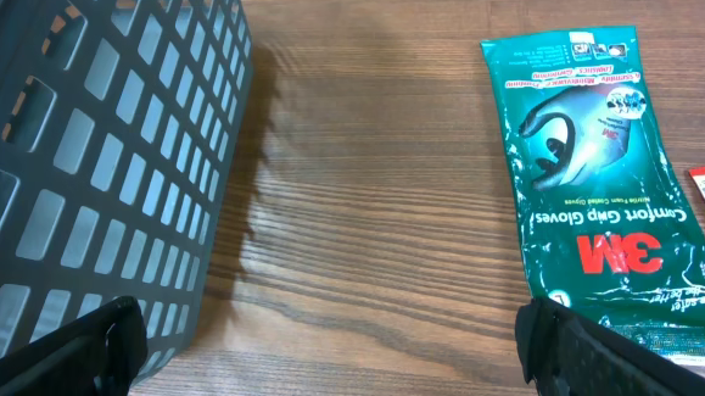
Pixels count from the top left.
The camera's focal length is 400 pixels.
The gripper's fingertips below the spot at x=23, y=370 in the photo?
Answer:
no
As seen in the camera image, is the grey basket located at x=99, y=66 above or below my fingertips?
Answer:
above
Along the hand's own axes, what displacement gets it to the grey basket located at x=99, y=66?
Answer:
left by 10.7 cm, up by 3.9 cm and forward by 11.0 cm
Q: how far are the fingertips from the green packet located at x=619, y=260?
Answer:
30.0 cm
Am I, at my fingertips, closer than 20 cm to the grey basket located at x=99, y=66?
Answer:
yes
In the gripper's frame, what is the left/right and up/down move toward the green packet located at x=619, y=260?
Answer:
right by 21.7 cm and down by 11.7 cm
